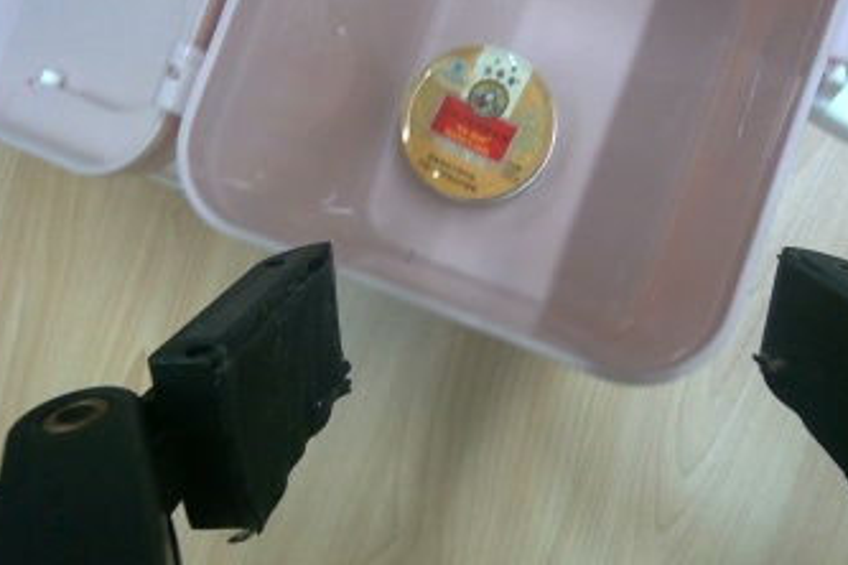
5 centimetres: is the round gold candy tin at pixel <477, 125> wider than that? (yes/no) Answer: yes
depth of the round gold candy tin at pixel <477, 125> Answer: about 26 centimetres
